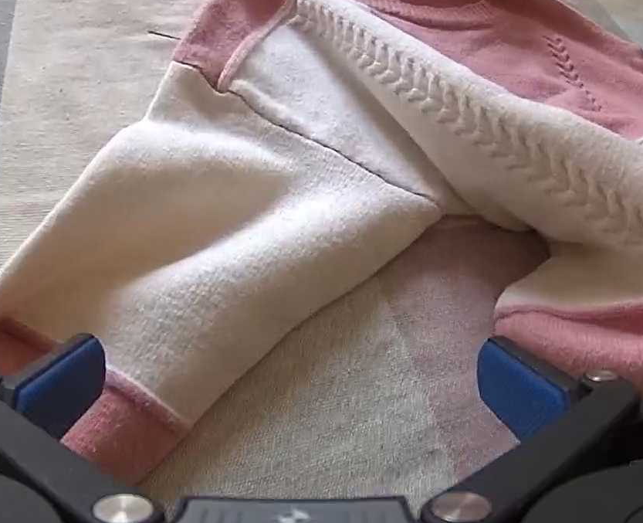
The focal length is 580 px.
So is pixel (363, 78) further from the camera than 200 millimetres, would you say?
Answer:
Yes
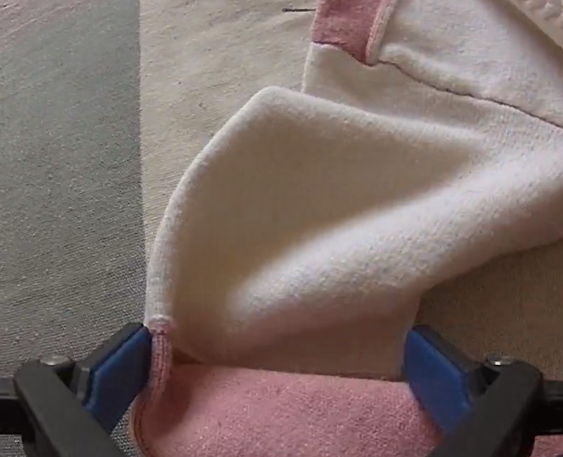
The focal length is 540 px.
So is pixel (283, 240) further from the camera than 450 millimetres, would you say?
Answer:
No
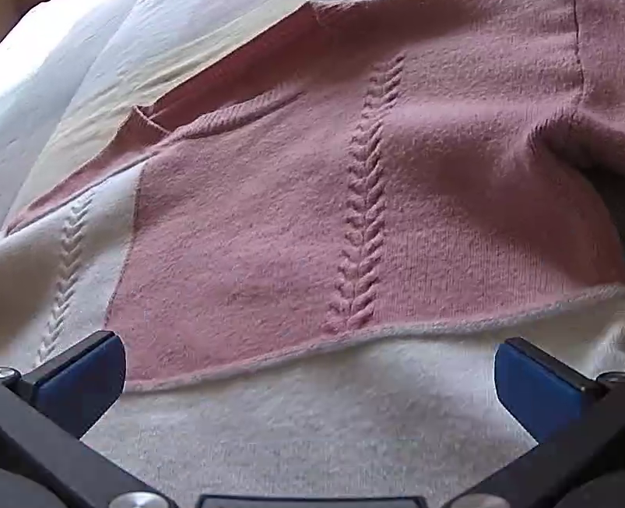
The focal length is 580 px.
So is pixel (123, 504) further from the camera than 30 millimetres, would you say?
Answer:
Yes
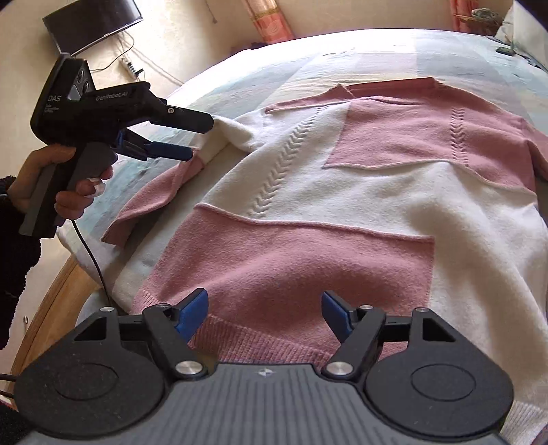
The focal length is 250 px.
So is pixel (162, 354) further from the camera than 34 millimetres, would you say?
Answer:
Yes
